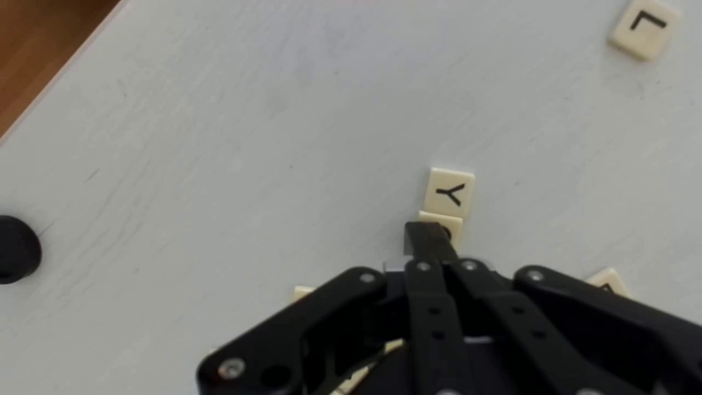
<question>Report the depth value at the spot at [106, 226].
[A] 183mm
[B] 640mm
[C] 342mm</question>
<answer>A</answer>
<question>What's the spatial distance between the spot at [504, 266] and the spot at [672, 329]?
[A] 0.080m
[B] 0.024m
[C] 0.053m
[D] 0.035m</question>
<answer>A</answer>
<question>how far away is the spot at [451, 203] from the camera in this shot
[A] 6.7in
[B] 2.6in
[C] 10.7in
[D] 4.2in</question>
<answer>A</answer>
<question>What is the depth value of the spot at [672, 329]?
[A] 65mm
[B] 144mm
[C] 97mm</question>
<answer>C</answer>
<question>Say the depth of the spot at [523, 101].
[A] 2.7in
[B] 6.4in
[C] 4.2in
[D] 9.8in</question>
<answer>B</answer>
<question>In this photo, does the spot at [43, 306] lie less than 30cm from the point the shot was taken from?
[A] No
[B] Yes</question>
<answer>B</answer>
